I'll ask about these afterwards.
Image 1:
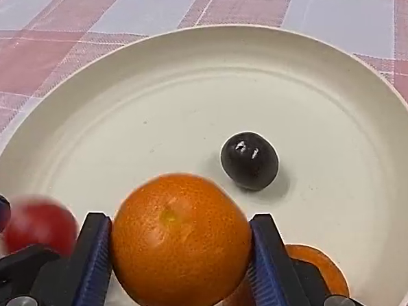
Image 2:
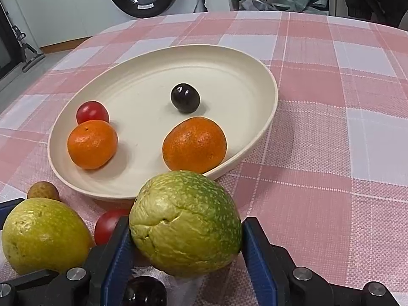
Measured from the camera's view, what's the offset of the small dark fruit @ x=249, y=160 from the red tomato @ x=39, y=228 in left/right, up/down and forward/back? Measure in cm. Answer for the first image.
7.9 centimeters right; 2.3 centimeters up; 2.6 centimeters forward
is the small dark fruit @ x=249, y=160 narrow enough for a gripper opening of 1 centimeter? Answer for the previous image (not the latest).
No
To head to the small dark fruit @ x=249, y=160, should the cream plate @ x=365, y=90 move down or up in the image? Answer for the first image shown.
Down
